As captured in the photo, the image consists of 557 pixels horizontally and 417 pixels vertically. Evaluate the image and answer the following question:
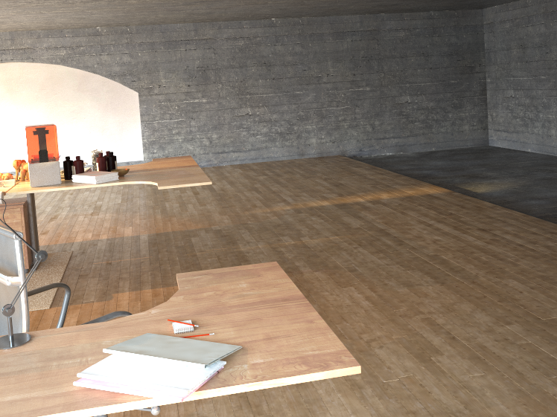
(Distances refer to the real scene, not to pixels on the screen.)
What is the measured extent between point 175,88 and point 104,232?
195 inches

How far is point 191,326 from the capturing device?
6.21 ft

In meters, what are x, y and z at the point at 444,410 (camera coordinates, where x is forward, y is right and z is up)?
(2.87, 0.69, -0.83)

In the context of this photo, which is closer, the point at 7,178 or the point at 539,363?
the point at 539,363

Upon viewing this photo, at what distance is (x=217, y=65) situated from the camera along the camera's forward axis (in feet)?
36.8

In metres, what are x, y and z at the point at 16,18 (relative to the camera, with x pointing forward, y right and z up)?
(8.79, -3.62, 2.61)

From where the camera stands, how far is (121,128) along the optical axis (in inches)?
448

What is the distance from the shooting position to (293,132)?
11.7m

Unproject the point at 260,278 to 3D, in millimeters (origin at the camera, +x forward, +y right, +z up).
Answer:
(2327, -63, -239)

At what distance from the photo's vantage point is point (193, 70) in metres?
11.1

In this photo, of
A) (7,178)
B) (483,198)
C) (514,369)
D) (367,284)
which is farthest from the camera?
(483,198)

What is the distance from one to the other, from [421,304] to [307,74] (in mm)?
8033

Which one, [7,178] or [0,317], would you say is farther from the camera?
[7,178]

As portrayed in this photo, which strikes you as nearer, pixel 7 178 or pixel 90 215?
pixel 7 178

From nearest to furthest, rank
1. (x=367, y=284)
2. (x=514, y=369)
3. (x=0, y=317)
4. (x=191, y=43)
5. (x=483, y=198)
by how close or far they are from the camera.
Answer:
(x=0, y=317)
(x=514, y=369)
(x=367, y=284)
(x=483, y=198)
(x=191, y=43)

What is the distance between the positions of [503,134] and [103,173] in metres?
8.93

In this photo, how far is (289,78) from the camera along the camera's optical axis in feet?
37.8

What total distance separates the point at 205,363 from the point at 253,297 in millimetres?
558

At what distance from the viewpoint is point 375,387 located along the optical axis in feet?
10.2

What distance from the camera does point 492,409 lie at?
2.85m

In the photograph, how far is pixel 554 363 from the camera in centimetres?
322

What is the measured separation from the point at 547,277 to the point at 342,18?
8089 mm

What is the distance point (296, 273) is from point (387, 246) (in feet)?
3.17
